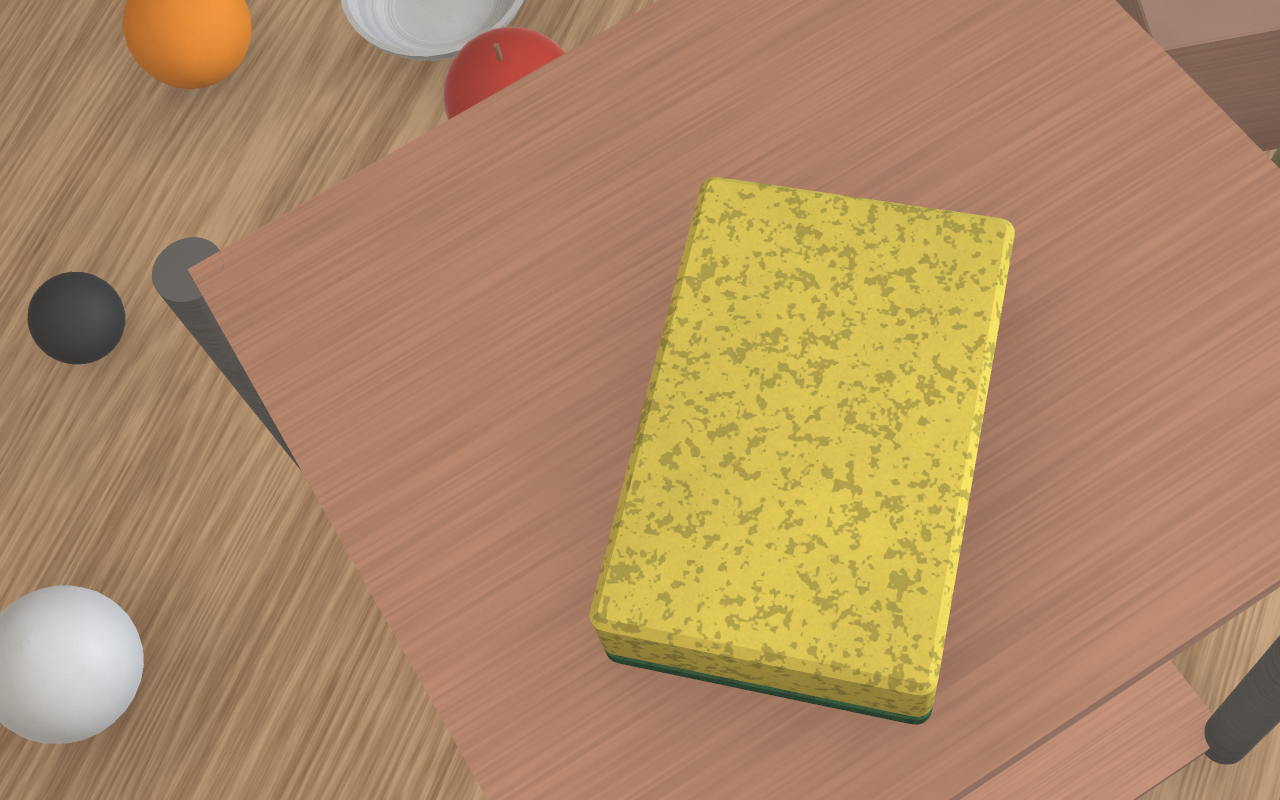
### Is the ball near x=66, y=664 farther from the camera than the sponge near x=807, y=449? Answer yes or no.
Yes.

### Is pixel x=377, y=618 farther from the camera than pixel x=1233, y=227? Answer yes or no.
Yes.

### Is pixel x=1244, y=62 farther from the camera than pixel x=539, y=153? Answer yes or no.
Yes.

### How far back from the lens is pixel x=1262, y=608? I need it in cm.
66.2

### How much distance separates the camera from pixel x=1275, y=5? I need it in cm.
66.6

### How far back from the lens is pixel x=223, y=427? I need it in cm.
75.0

